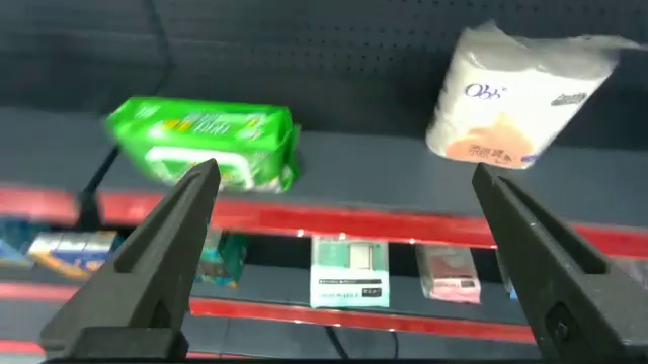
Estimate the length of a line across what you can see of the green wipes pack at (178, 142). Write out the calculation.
True size ~ 21.7 cm
Edges: (113, 138), (295, 150)
Size in pixels = sqrt((295 - 113)**2 + (150 - 138)**2) = 182 px
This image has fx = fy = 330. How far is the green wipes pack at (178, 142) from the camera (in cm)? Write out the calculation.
Depth = focal length * true size / size in pixels = 330 * 21.7 / 182 = 39.3 cm
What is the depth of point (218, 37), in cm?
60.2
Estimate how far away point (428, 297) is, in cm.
76.1
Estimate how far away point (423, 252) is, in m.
0.80
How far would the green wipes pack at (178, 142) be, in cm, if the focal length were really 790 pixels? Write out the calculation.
Depth = focal length * true size / size in pixels = 790 * 21.7 / 182 = 94.2 cm
